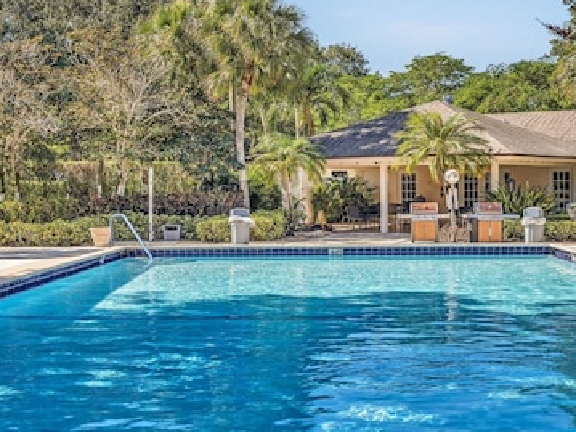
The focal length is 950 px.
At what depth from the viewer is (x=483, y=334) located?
11037 mm

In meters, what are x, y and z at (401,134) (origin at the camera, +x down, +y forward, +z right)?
(-2.27, 26.01, 3.15)

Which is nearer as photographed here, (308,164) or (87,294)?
(87,294)

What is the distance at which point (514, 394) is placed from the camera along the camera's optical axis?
26.3 ft

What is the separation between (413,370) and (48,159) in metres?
20.2

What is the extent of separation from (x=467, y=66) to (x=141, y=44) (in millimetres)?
29258

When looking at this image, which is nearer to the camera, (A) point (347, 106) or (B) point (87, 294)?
(B) point (87, 294)

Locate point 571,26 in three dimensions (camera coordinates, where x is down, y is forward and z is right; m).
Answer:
(-7.98, 39.18, 11.97)

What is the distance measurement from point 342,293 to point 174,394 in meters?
7.10

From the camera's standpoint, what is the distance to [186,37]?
26.3 m

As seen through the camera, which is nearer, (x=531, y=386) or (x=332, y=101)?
(x=531, y=386)

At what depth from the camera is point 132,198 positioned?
86.5 ft

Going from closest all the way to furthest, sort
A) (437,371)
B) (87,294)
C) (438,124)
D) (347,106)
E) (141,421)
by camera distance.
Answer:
1. (141,421)
2. (437,371)
3. (87,294)
4. (438,124)
5. (347,106)

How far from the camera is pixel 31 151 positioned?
87.8 ft

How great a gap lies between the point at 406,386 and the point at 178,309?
19.0 ft

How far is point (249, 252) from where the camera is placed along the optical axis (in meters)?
21.6

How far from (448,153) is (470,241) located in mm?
2501

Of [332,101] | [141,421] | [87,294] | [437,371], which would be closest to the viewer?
[141,421]

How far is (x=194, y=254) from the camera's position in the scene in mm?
21892

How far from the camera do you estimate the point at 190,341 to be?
10.9 metres

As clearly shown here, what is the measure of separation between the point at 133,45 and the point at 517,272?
570 inches

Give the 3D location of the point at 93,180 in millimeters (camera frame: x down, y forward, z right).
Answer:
(-1106, 29840, -6043)

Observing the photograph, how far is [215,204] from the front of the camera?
87.1 feet
